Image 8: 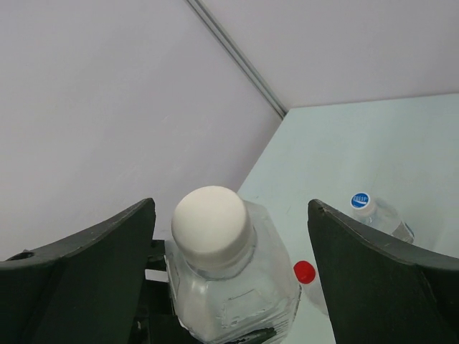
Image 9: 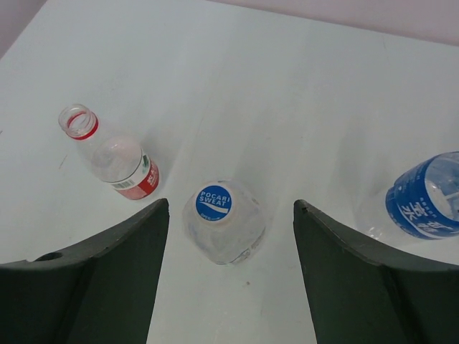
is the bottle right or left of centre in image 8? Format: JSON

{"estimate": "right"}

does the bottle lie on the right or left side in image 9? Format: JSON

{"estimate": "left"}

